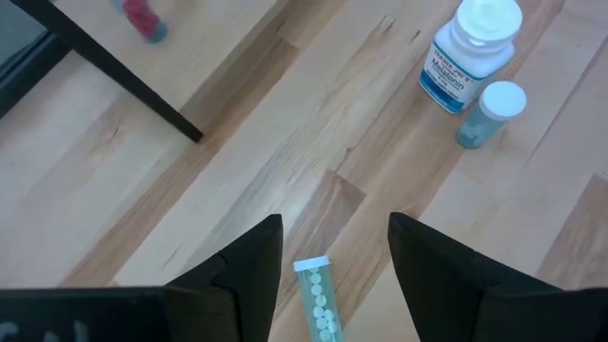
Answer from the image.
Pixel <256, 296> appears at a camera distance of 72 mm.
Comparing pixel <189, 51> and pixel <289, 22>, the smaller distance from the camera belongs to pixel <189, 51>.
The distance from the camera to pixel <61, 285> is 264 mm.
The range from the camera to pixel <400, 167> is 257 mm.
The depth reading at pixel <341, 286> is 236 mm.
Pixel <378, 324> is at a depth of 225 mm.
